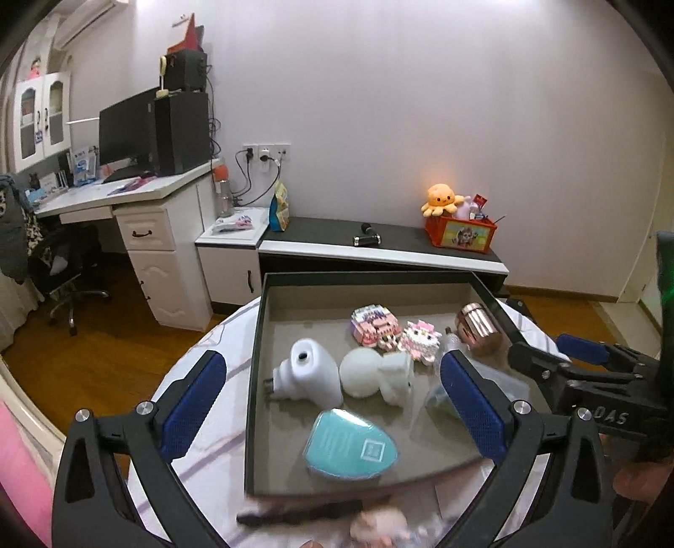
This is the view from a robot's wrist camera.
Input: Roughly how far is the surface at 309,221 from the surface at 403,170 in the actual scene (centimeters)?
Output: ~54.4 cm
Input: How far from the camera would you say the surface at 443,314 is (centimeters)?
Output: ~33.2 cm
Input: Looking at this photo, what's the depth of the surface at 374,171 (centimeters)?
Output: ~120.2 cm
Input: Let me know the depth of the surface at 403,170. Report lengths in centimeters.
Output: ~118.7 cm
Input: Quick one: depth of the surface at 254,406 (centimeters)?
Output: ~17.5 cm
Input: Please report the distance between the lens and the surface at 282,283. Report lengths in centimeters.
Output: ~30.1 cm
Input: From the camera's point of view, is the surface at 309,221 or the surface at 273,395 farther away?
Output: the surface at 309,221
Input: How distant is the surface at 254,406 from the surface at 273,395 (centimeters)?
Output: ~4.8 cm
